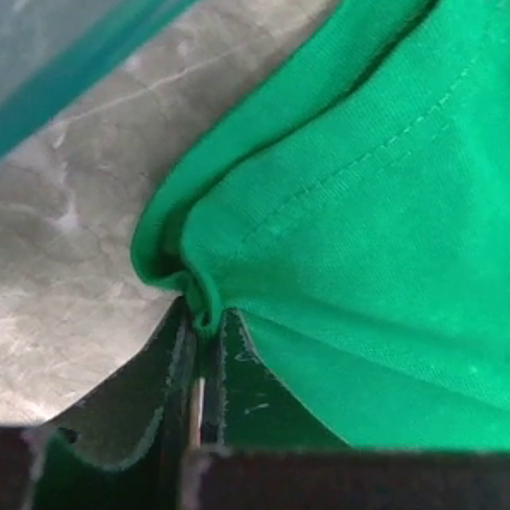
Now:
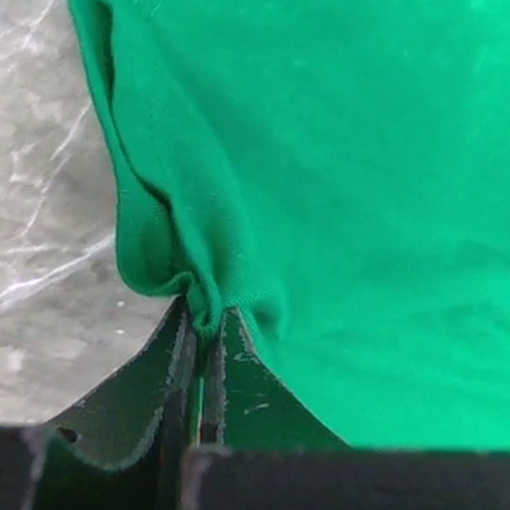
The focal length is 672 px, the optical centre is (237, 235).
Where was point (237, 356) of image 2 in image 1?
on the gripper
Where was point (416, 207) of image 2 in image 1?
out of view
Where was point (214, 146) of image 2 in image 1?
out of view
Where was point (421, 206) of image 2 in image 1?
out of view
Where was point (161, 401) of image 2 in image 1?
on the gripper
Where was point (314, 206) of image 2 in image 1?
out of view
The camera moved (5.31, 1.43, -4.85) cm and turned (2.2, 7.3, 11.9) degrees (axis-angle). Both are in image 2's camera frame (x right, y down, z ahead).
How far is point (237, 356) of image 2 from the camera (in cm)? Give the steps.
In image 1: it moves with the camera, so can't triangulate
Depth by eye ≈ 10.6 cm
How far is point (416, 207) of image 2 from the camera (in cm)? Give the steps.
In image 1: out of view, so can't triangulate
Depth by eye ≈ 24.2 cm
